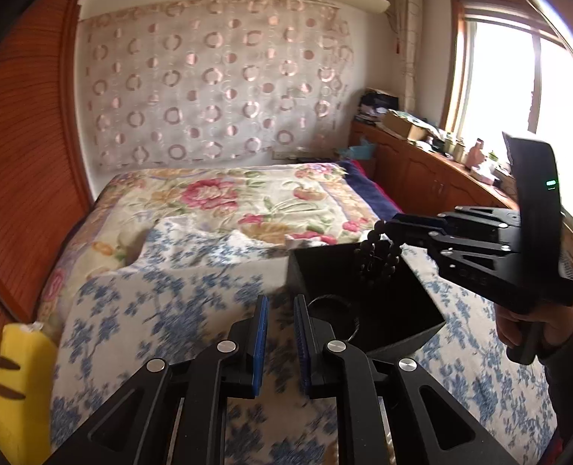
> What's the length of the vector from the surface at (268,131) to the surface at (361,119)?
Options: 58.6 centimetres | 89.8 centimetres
89.8 centimetres
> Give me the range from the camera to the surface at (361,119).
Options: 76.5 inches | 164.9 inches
76.5 inches
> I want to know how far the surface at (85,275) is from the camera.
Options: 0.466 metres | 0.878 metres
0.466 metres
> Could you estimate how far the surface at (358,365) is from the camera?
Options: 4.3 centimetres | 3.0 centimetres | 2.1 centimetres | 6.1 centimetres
6.1 centimetres
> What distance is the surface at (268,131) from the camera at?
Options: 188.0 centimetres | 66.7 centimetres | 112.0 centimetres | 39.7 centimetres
188.0 centimetres
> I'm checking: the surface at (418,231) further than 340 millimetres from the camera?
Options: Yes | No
No
